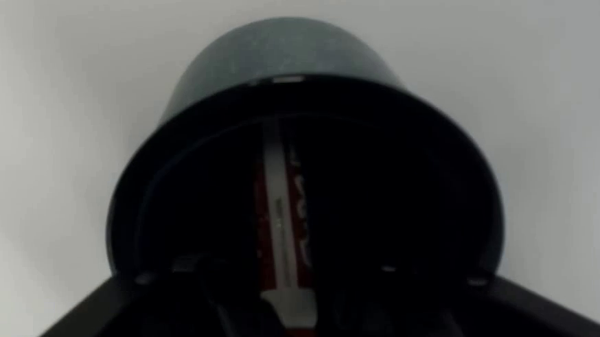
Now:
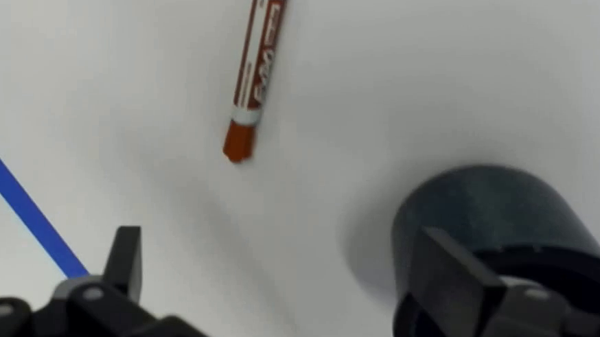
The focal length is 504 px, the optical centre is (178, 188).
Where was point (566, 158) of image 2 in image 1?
[396, 10]
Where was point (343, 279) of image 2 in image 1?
hidden
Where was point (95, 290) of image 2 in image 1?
on the gripper
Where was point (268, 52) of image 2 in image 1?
out of view
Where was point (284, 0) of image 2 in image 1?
out of view
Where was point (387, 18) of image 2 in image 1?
out of view
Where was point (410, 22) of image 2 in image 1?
out of view
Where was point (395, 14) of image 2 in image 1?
out of view
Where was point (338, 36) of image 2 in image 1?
out of view
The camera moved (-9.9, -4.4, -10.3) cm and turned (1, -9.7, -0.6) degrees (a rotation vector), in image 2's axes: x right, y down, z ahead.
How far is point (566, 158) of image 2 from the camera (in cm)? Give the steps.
In image 1: (396, 10)
Lens distortion: small
Without the rotation = (396, 10) rotated by (-1, 9.7, 0.6) degrees = (507, 6)
Parallax in y = 6 - 158 = -152 px
Pixels from centre = 6 - 188 = -182 px
Depth = (focal length × move down - pixels from centre × move ahead) / parallax = (504 × (-4.4) - (-182) × (-10.3)) / (-152) = (-2217.6 - 1874.6) / (-152) = -4092.2 / (-152) = 26.9 cm
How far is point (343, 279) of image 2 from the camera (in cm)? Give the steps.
In image 1: hidden, so can't triangulate
Estimated depth ≈ 34.8 cm
